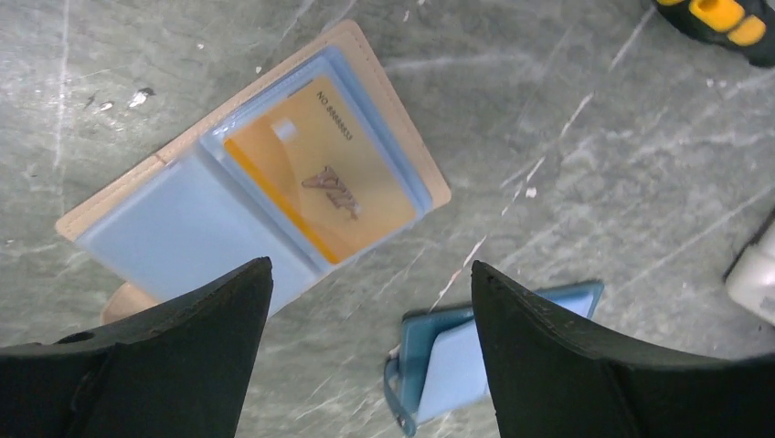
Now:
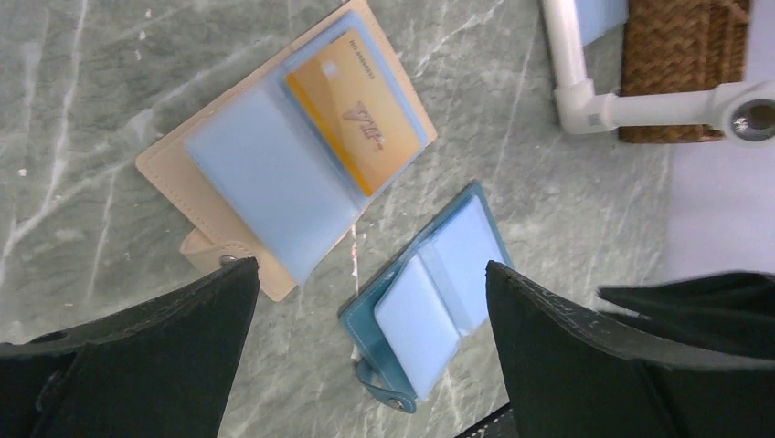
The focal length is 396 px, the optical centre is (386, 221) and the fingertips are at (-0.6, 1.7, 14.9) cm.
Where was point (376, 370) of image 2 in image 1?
[400, 373]
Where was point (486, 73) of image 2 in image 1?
[695, 193]
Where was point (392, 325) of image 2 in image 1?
[439, 357]
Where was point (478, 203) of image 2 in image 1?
[589, 303]
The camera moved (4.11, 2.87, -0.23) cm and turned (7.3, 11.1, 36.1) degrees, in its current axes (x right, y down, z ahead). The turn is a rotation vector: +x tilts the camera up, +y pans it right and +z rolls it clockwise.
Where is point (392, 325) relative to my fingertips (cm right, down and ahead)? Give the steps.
Match in image 1: (439, 357)
Lens distortion: small
Without the rotation = (439, 357) rotated by (-7.3, -11.1, -36.1) degrees = (454, 372)
Disparity in x = 454 − 392 = 62 px
Pixels from centre = 454 − 386 = 68 px
Depth = (focal length × move right − pixels from centre × move ahead) ÷ disparity = (396 × 4.11 − 68 × (-0.23)) ÷ 62 = (1627.56 − (-15.64)) ÷ 62 = 1643.2 ÷ 62 = 26.5 cm
Right of the camera = (x − centre x) × depth ÷ focal length = (392 − 386) × 26.5 ÷ 396 = 0.4 cm
Down from the camera = (y − centre y) × depth ÷ focal length = (325 − 221) × 26.5 ÷ 396 = 7.0 cm
Offset = (right, down, depth) − fingertips = (0.4, 7.0, 26.5) − (-0.6, 1.7, 14.9) = (1.0, 5.3, 11.6) cm
Between the fingers? no
